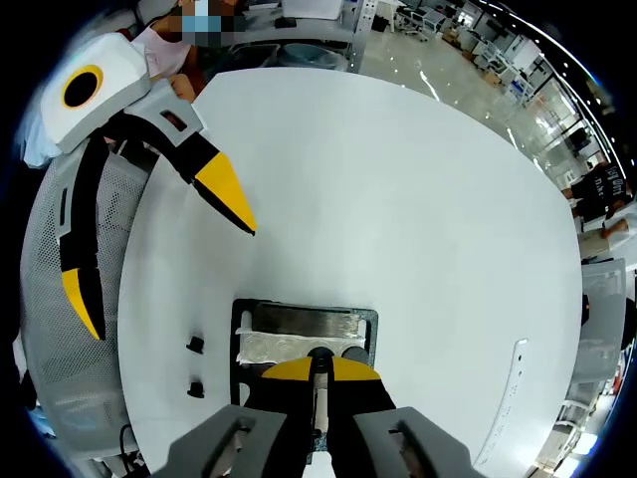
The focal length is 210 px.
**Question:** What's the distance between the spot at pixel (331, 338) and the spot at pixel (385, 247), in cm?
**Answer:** roughly 11.1 cm

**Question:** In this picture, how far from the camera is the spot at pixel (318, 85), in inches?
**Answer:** 10.2 in, roughly.

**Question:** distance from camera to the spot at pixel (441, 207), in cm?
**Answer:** I'd estimate 22.9 cm.

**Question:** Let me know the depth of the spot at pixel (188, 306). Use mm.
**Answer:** Somewhere near 177 mm.

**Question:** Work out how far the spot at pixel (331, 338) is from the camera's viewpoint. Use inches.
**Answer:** Somewhere near 5.6 in.

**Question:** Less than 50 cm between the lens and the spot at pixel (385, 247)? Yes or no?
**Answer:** yes

